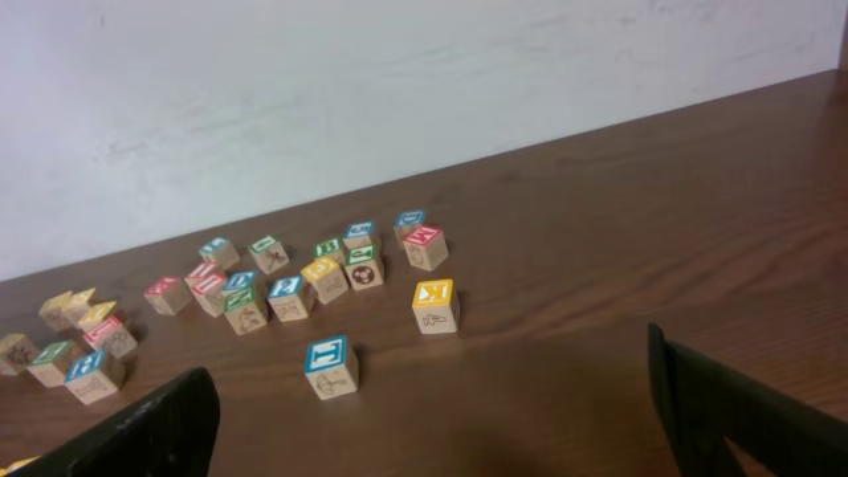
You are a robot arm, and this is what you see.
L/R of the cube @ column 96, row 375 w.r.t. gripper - Left.
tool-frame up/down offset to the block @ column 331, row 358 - 0.136 m down.
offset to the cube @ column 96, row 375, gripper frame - 0.283 m left, 0.192 m down, 0.212 m forward.
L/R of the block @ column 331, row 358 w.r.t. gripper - Left.
